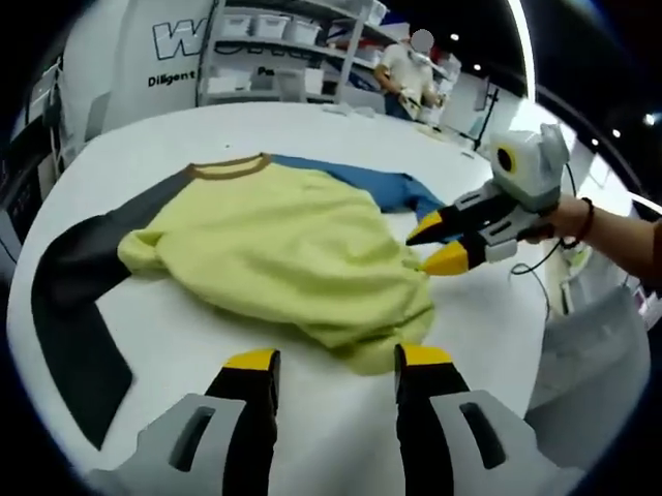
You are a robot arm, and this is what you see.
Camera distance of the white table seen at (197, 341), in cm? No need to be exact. 12 cm
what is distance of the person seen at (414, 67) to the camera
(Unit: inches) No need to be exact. 46 in
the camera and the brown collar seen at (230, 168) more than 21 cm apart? Yes
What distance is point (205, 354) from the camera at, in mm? 112 mm
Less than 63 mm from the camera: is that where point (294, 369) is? No
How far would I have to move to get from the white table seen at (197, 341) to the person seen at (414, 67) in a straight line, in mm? 1894 mm
